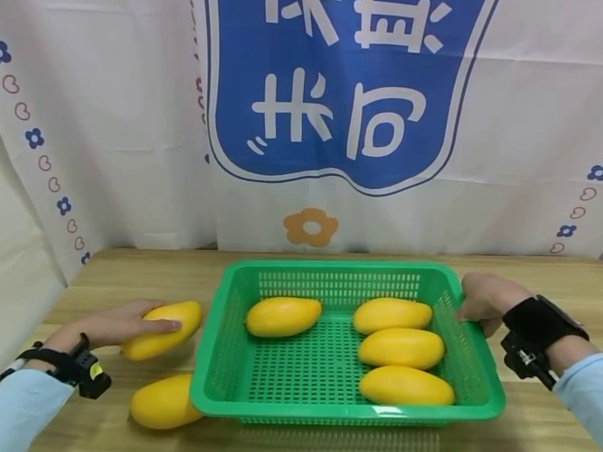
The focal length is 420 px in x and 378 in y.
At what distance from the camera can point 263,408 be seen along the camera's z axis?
0.450m

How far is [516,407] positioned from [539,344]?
8.26 inches

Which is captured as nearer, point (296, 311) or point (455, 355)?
point (455, 355)

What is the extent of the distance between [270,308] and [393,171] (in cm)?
32.4

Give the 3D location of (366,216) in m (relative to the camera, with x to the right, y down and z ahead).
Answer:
(0.121, -0.018, 0.767)

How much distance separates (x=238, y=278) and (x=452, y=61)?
0.463 meters

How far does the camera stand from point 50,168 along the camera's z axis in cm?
69.2

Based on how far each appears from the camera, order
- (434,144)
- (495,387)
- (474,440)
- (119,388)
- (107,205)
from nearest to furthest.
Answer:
(495,387) → (474,440) → (119,388) → (434,144) → (107,205)

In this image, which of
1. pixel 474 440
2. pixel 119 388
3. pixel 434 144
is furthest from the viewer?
pixel 434 144

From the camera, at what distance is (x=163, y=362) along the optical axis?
0.599m

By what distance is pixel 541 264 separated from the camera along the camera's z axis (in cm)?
77.1

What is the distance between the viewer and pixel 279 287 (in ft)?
2.162

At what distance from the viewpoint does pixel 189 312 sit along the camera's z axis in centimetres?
56.9

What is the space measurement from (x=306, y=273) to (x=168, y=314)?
0.692 ft

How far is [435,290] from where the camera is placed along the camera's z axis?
24.95 inches

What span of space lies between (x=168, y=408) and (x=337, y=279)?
304mm

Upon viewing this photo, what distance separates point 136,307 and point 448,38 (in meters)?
0.570

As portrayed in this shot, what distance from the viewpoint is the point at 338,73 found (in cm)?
56.8

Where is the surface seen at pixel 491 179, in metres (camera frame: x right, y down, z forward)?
(0.331, -0.090, 0.722)

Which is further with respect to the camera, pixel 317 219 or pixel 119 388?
pixel 317 219

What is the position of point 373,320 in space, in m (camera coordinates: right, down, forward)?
(0.107, 0.156, 0.611)

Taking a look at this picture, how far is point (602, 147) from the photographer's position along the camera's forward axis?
2.257ft

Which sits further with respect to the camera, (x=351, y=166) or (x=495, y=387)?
(x=351, y=166)
